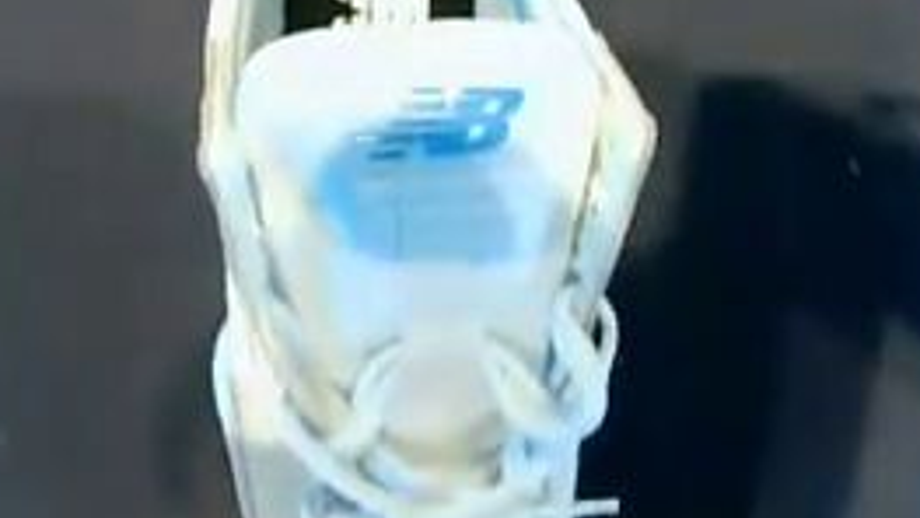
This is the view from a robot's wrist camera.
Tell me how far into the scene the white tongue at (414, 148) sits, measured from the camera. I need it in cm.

12.4 cm.

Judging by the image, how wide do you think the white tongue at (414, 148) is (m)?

0.058 m.

